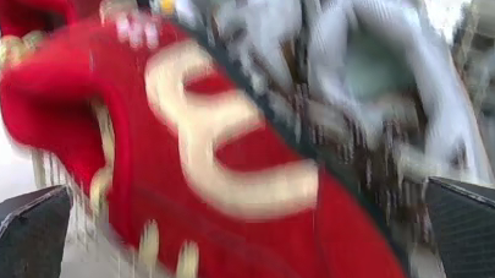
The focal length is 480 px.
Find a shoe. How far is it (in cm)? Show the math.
Position in the image: (202, 180)
Opposite edges: (170, 270), (295, 137)
Apparent size = √((295 - 170)² + (270 - 137)²) = 183 px
Actual size ≈ 5.5 cm
Depth = focal length × actual size / apparent size = 480 × 5.5 / 183 = 14.4 cm
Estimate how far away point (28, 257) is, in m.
0.080
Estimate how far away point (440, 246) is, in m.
0.095
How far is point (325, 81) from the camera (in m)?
0.174
